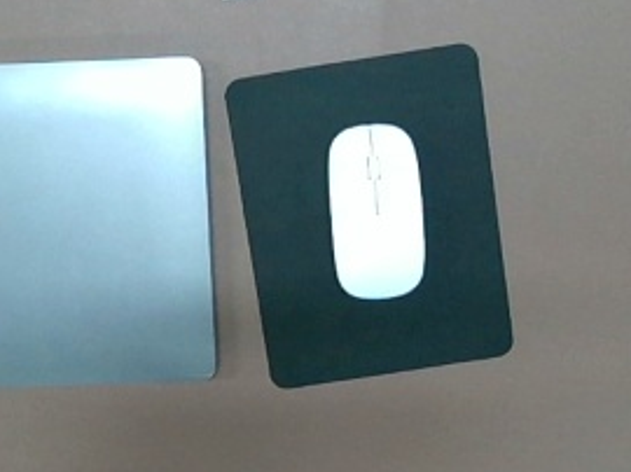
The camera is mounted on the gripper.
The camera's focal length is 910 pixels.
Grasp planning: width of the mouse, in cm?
5.9
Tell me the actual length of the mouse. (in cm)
11.4
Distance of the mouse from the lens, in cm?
59.2
